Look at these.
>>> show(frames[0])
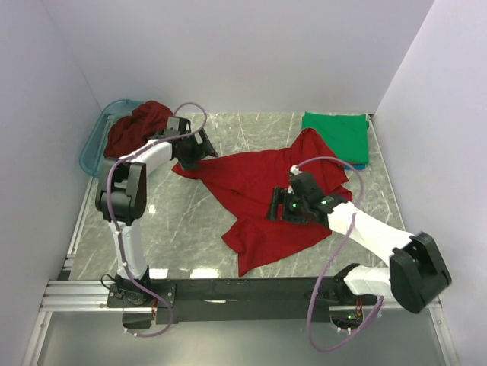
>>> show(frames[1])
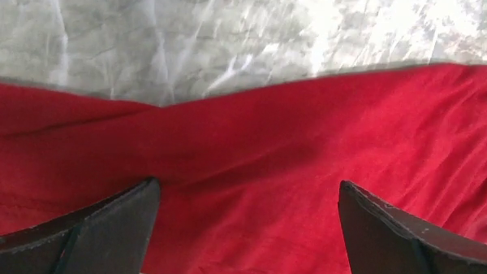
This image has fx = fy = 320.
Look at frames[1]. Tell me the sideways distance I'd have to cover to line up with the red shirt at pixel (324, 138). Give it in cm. Right by 4.6 centimeters.
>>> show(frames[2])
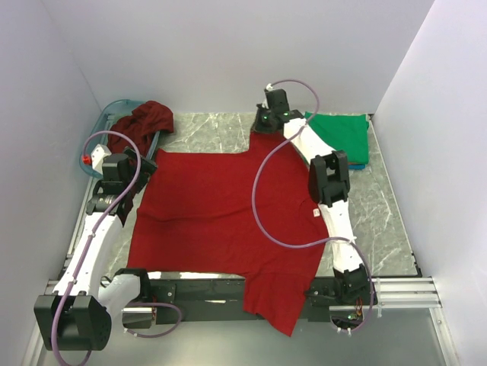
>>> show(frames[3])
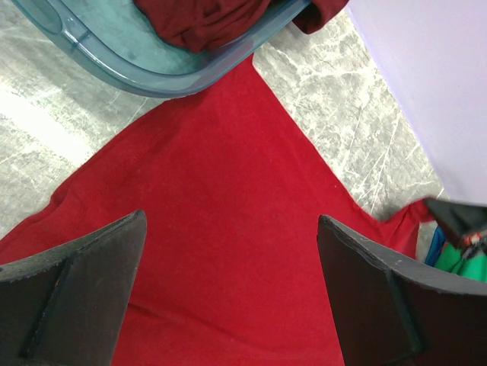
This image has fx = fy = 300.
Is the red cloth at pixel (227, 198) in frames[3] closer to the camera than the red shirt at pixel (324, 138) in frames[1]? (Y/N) N.
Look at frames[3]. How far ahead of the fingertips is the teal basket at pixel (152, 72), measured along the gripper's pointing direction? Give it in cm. Around 11.7 centimeters.
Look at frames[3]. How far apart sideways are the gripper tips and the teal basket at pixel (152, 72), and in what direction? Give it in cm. Left by 6.1 centimeters.
